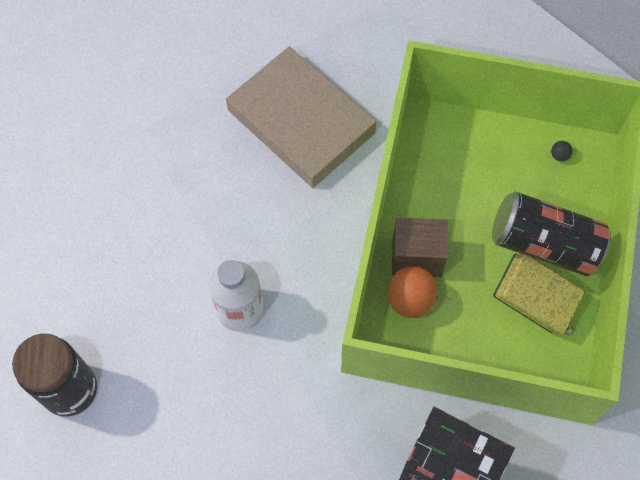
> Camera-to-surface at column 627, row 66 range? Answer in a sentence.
By my estimate, the surface at column 627, row 66 is 208.5 cm from the camera.
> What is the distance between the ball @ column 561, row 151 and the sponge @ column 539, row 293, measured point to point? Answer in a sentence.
In the real scene, the ball @ column 561, row 151 and the sponge @ column 539, row 293 are separated by 21.3 cm, point to point.
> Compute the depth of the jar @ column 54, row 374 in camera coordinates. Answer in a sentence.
The camera depth at the jar @ column 54, row 374 is 106.4 cm.
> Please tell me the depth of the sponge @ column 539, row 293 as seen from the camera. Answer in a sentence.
The distance between the lens and the sponge @ column 539, row 293 is 116.5 cm.
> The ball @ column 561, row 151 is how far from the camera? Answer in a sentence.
Relative to the camera, the ball @ column 561, row 151 sits at a depth of 127.2 cm.
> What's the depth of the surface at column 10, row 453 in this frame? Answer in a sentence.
The surface at column 10, row 453 sits 116.0 cm from the camera.
